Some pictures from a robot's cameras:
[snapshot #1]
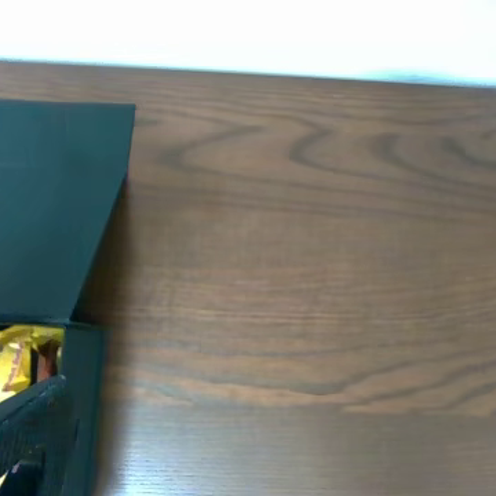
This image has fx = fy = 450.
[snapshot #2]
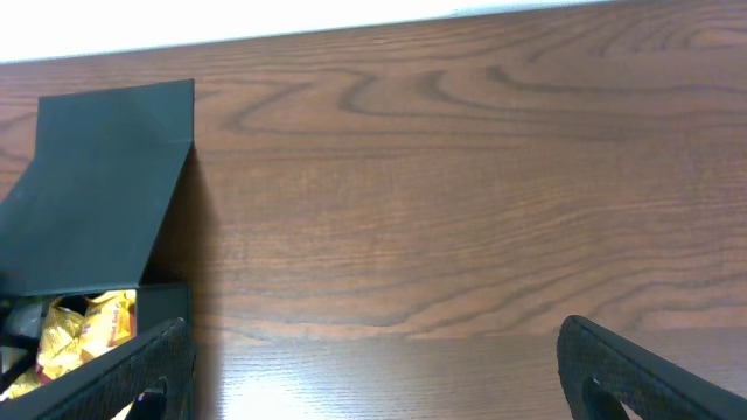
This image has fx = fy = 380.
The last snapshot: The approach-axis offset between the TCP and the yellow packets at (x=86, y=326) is 22.0 centimetres.
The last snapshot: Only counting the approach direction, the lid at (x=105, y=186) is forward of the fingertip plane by 30.5 centimetres.
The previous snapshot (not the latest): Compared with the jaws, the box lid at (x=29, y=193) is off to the left.
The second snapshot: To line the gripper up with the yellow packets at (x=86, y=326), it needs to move 28.7 centimetres left.
